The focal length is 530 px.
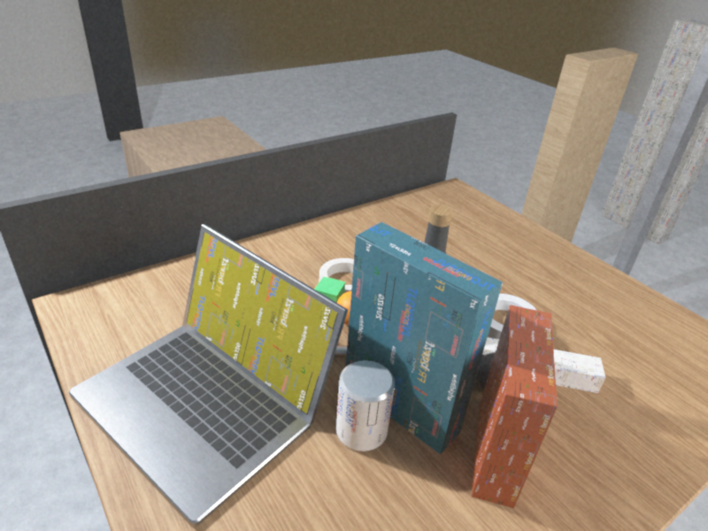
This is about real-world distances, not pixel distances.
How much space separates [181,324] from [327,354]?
336mm

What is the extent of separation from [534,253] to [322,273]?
49.4 centimetres

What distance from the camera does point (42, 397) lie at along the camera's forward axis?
6.282 ft

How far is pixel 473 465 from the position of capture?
0.741 meters

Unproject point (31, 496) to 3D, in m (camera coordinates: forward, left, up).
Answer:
(1.615, 0.976, -0.698)

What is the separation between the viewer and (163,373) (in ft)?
2.701

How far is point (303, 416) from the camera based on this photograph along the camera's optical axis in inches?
30.39

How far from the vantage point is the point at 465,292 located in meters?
0.602

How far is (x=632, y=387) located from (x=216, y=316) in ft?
2.271

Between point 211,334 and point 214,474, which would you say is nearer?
point 214,474

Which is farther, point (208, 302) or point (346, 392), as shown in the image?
point (208, 302)

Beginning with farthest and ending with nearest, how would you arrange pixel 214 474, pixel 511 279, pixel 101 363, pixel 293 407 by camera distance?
pixel 511 279 → pixel 101 363 → pixel 293 407 → pixel 214 474

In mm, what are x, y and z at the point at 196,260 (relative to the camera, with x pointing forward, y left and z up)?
(874, 257, 8)

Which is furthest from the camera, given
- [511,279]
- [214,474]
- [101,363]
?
[511,279]

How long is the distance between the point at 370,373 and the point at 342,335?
0.223 metres

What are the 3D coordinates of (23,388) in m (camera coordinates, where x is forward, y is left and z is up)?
(1.945, 1.205, -0.447)

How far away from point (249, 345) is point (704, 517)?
5.546 ft

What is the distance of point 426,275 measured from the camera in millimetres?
631

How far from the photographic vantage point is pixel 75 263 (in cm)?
102.7

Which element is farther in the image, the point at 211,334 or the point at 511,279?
the point at 511,279

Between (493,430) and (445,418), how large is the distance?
0.314ft

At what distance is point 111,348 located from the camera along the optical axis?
878 mm

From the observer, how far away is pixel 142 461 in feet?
2.297
